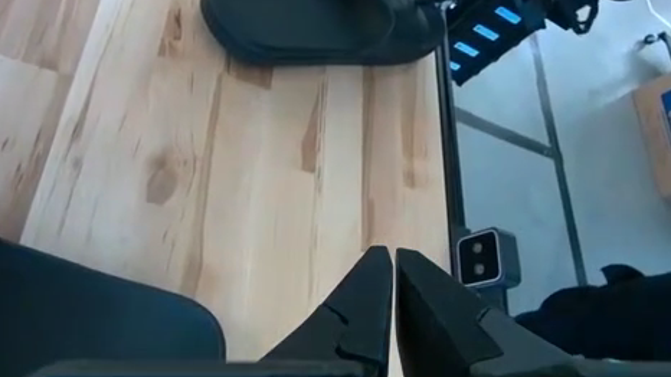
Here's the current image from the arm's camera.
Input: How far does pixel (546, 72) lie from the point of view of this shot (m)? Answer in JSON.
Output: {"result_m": 2.43}
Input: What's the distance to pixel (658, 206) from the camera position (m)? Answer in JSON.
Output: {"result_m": 2.54}
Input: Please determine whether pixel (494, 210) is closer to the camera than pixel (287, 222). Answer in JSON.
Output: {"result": false}
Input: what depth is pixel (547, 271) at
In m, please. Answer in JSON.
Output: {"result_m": 1.83}
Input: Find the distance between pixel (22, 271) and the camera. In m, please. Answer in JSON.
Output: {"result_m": 0.25}
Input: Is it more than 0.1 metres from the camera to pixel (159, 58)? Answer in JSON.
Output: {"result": true}
